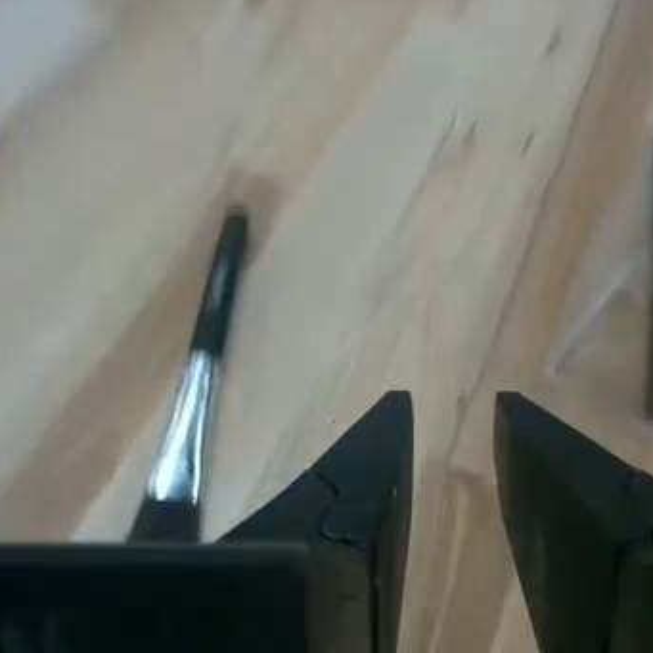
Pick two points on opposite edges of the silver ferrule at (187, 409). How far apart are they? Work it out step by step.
Physical size ≈ 5.3 cm
Opposite edges: (172, 500), (197, 351)
Size in the image = √((197 - 172)² + (500 - 351)²) = 151 px
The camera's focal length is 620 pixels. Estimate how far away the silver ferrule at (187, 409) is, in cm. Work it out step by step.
Distance = focal length × physical size / size in the image = 620 × 5.3 / 151 = 21.8 cm
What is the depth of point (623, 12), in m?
0.355
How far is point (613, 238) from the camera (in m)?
0.274
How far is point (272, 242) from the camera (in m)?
0.256
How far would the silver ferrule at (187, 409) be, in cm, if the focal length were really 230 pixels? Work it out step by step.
Distance = focal length × physical size / size in the image = 230 × 5.3 / 151 = 8.1 cm
